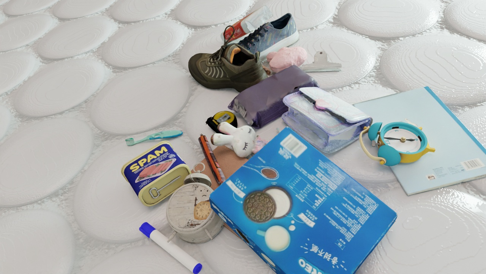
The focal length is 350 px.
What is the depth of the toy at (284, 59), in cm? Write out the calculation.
Edge pixels: (268, 63), (307, 53)
Actual span ≈ 10.4 cm
Span in the image = √((307 - 268)² + (63 - 53)²) = 40 px
Distance = focal length · actual span / span in the image = 350 · 10.4 / 40 = 91.0 cm
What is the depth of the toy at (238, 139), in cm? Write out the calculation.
Edge pixels: (217, 125), (263, 147)
Actual span ≈ 10.5 cm
Span in the image = √((263 - 217)² + (147 - 125)²) = 51 px
Distance = focal length · actual span / span in the image = 350 · 10.5 / 51 = 72.1 cm
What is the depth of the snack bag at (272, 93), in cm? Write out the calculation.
Edge pixels: (241, 115), (310, 76)
Actual span ≈ 18.6 cm
Span in the image = √((310 - 241)² + (115 - 76)²) = 79 px
Distance = focal length · actual span / span in the image = 350 · 18.6 / 79 = 82.4 cm
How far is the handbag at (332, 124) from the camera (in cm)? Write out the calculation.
Edge pixels: (287, 95), (354, 141)
Actual span ≈ 17.2 cm
Span in the image = √((354 - 287)² + (141 - 95)²) = 81 px
Distance = focal length · actual span / span in the image = 350 · 17.2 / 81 = 74.3 cm
